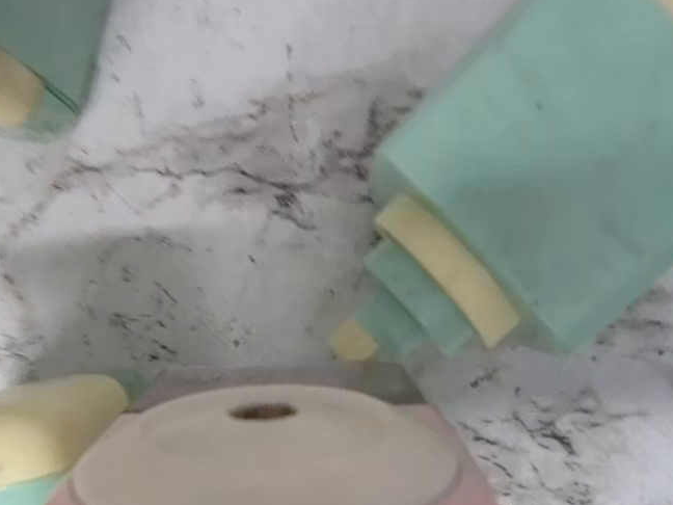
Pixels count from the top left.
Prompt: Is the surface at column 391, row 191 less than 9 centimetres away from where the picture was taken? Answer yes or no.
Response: No.

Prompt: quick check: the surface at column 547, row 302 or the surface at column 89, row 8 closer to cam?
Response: The surface at column 547, row 302, by the look of it.

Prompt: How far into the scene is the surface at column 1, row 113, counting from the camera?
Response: 17.2 centimetres or so.

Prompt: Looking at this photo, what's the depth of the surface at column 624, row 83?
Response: Roughly 13.3 centimetres.

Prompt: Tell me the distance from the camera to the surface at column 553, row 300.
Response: 13.3 centimetres or so.

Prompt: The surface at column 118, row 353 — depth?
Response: Depth: 21.0 centimetres.

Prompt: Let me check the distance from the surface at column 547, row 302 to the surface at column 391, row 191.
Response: Somewhere around 3.8 centimetres.

